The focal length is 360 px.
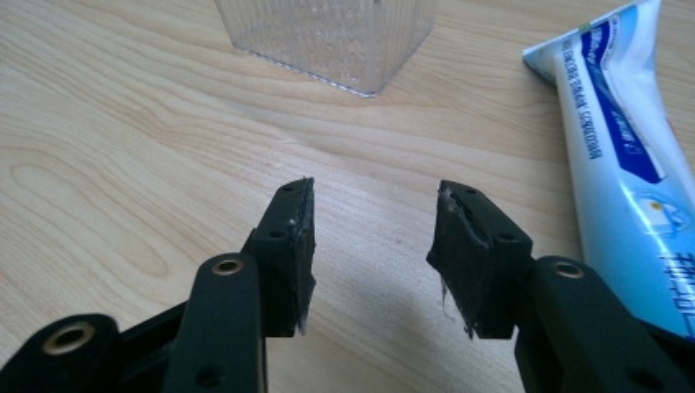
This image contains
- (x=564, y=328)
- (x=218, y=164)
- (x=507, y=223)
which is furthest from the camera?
(x=218, y=164)

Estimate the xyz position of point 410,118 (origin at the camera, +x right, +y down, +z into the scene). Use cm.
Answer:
(3.1, -3.8, 17.5)

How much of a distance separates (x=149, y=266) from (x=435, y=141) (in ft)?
0.43

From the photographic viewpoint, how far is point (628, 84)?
0.487 feet

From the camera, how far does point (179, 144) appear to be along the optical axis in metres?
0.17

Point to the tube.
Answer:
[618,154]

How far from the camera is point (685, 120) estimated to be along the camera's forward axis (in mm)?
168

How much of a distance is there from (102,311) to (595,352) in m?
0.15

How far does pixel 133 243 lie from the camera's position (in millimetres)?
144

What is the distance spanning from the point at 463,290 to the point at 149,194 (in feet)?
0.45

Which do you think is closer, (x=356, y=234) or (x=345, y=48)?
(x=356, y=234)

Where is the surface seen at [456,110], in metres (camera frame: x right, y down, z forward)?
(0.054, -0.043, 0.177)

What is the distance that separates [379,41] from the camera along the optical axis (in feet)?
0.52

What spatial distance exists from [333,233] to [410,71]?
10.6 centimetres

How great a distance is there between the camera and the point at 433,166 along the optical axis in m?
0.16

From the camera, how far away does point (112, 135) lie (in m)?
0.18

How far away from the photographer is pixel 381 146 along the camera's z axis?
0.544ft

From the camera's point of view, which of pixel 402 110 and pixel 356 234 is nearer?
pixel 356 234
